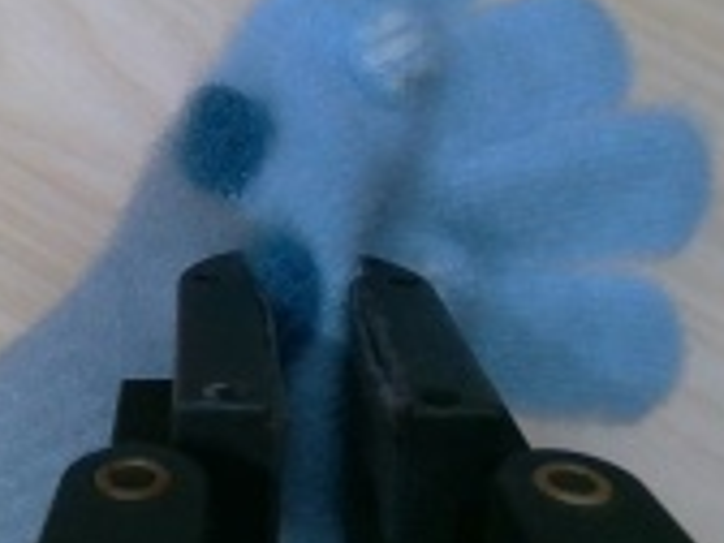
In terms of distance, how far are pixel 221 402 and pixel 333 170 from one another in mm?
27

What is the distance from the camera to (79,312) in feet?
0.596

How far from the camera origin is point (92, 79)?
0.200m

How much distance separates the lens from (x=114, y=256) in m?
0.188

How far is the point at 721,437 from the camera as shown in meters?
0.198

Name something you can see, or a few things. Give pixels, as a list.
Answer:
- light blue knit glove (454, 148)

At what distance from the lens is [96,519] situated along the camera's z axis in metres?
0.062

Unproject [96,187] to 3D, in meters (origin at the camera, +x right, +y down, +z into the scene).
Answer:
(-0.057, -0.018, 0.194)

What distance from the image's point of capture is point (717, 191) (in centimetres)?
21.0

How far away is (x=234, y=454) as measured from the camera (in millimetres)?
72

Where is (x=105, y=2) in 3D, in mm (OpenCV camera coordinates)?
(-58, -61, 205)

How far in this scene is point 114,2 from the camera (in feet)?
0.673
